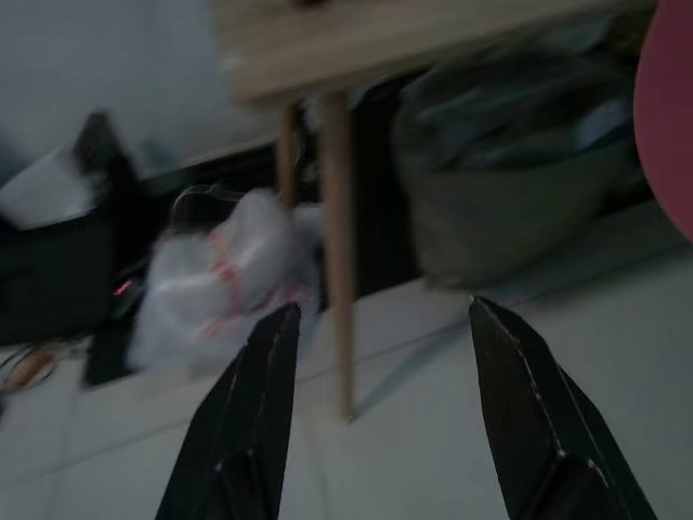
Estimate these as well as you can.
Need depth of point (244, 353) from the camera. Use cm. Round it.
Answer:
That's 9 cm.
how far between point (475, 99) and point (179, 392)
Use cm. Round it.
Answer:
The distance is about 89 cm.
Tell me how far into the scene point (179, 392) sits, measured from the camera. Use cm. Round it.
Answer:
That's 96 cm.
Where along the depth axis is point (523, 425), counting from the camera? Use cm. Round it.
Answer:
Looks like 8 cm.
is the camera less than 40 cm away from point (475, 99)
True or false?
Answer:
False.
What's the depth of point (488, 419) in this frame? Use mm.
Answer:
About 98 mm.
